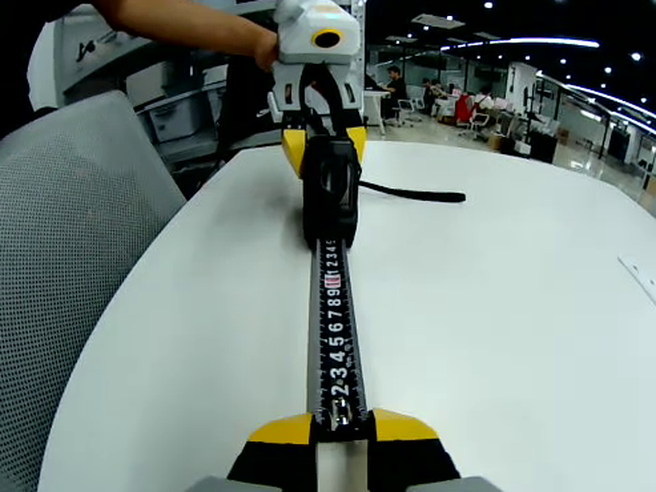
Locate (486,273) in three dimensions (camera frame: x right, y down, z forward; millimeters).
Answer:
(130, 20, 206)

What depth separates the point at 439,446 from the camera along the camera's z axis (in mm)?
64

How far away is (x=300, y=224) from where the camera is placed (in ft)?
0.92

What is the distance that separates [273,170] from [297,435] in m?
0.41

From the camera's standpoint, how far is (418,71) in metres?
4.92

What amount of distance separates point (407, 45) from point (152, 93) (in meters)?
5.22

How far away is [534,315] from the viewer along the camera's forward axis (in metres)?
0.16

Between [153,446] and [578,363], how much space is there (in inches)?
10.56

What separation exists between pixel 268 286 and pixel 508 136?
16.215 ft

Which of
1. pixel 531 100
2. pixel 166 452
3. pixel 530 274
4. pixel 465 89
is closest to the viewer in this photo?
pixel 166 452

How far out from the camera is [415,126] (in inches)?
176.73

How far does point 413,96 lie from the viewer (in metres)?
5.03

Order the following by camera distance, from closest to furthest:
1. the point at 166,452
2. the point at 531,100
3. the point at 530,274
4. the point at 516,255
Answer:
the point at 166,452 → the point at 530,274 → the point at 516,255 → the point at 531,100

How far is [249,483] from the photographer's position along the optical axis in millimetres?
51

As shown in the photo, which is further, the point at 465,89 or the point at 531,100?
the point at 465,89

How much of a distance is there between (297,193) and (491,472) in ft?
1.09

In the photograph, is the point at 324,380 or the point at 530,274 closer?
the point at 324,380

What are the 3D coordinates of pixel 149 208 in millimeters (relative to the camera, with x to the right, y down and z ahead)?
(-226, -54, 304)

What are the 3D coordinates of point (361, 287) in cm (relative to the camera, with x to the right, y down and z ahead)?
(2.4, 3.0, 19.7)

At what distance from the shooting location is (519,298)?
7.04 inches

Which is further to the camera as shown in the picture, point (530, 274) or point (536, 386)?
point (530, 274)

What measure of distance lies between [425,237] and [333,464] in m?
0.21

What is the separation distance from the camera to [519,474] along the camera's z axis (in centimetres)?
7.7
